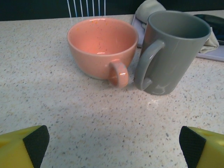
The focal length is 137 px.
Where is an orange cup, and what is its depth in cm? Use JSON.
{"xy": [101, 45], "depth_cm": 28.0}
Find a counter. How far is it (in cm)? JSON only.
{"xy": [70, 115], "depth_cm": 21.0}
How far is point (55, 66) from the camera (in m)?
0.282
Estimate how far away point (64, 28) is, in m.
0.384
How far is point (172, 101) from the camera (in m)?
0.235
